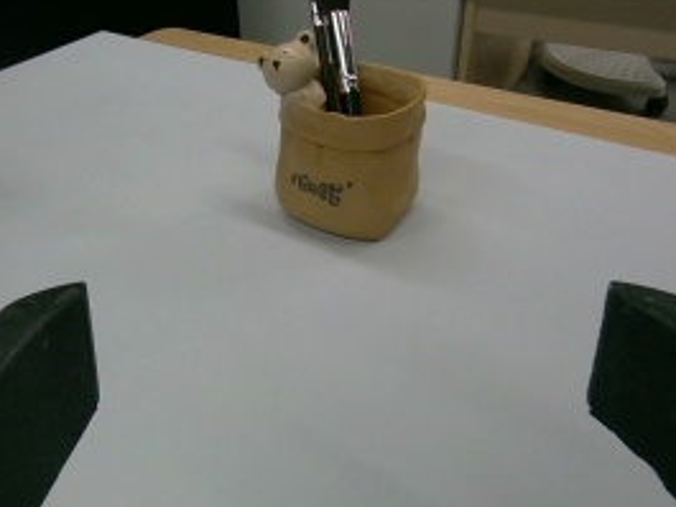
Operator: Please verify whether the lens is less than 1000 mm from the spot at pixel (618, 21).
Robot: no
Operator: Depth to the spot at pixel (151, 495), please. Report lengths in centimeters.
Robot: 20.0 cm
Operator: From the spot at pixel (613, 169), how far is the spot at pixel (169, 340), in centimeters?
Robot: 29.8 cm
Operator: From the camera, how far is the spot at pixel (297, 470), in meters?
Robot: 0.208 m
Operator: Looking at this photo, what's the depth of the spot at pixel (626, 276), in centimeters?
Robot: 29.3 cm
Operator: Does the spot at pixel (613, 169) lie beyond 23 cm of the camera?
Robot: yes
